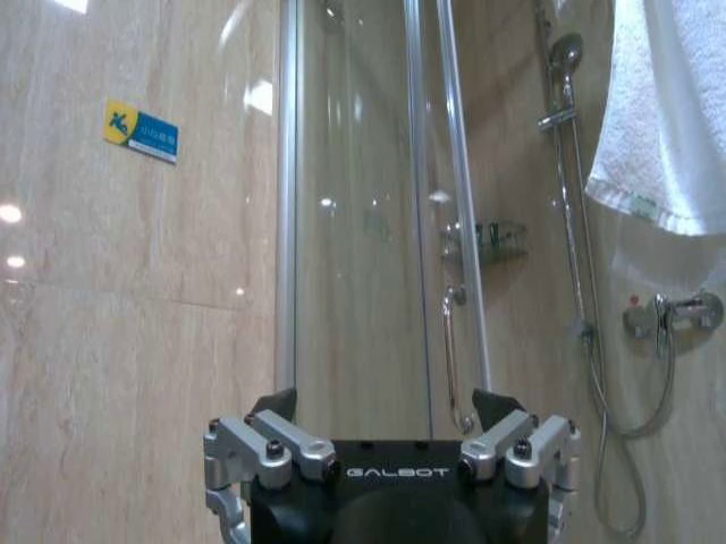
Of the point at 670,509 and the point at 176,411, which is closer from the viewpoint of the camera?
the point at 176,411

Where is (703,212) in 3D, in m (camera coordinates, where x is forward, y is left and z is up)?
(0.373, -0.342, 0.048)

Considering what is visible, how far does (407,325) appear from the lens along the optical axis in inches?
23.27

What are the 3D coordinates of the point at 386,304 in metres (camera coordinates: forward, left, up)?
(0.638, -0.033, -0.036)

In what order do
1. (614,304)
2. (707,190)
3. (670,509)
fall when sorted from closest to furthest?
(707,190), (670,509), (614,304)

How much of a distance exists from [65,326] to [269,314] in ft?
1.173

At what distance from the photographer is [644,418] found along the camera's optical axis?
939mm

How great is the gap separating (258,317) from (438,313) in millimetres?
433

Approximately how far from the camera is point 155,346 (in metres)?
0.662

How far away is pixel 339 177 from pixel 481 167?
775 millimetres

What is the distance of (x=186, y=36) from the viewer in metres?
0.797

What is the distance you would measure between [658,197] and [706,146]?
50 millimetres

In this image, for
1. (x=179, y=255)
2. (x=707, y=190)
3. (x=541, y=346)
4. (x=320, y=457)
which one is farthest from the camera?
(x=541, y=346)

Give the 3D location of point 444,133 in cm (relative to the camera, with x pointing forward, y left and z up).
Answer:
(59.3, -12.4, 17.3)

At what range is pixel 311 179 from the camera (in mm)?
878

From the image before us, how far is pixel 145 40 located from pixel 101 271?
368mm

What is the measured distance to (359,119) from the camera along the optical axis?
0.793m

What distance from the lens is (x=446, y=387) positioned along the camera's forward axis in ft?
1.677

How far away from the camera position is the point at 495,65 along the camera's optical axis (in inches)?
54.05

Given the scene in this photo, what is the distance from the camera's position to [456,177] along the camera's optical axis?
0.564 metres

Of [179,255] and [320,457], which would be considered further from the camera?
[179,255]

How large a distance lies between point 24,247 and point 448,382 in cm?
65.7

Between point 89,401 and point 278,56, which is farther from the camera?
point 278,56
